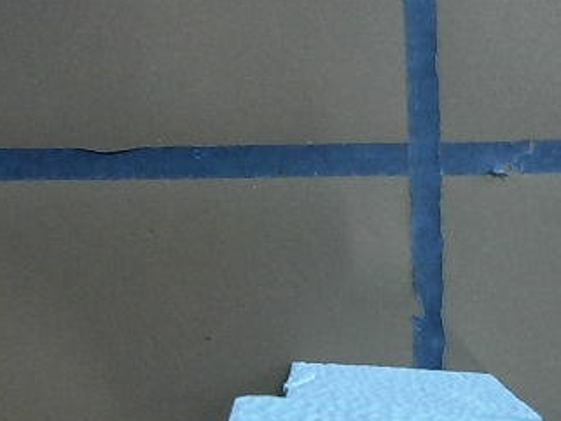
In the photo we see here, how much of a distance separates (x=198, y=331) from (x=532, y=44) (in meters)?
0.13

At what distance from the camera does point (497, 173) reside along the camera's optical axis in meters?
0.24

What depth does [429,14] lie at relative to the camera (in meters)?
0.24

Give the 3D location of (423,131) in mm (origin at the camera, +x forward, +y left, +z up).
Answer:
(242, -43, 24)

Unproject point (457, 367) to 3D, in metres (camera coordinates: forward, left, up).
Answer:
(0.241, -0.053, -0.047)

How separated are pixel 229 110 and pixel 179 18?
3.2 cm

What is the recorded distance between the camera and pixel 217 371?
245 mm

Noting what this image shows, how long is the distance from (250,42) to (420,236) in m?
0.08

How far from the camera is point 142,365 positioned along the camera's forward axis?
246 millimetres

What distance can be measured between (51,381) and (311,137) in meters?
0.11

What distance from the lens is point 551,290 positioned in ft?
0.79

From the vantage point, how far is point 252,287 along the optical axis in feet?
0.80

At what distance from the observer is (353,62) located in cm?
24.3

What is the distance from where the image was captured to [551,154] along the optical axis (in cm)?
24.0

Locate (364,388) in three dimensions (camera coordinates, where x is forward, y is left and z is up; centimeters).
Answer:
(21.6, -2.2, -4.7)

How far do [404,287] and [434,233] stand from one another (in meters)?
0.02

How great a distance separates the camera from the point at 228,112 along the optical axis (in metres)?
0.24
